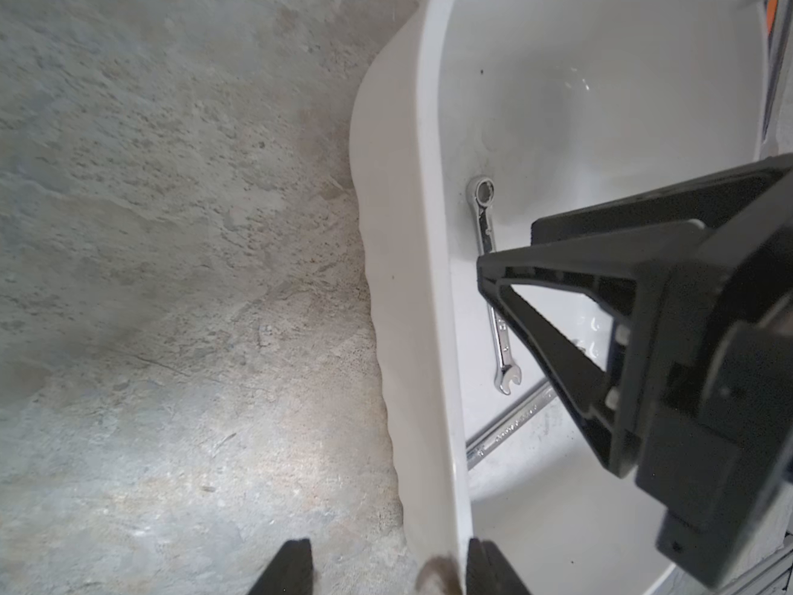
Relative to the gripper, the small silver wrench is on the right.
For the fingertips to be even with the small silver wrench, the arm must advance 11 centimetres.
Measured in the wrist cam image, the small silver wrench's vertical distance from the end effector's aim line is 6 centimetres up.
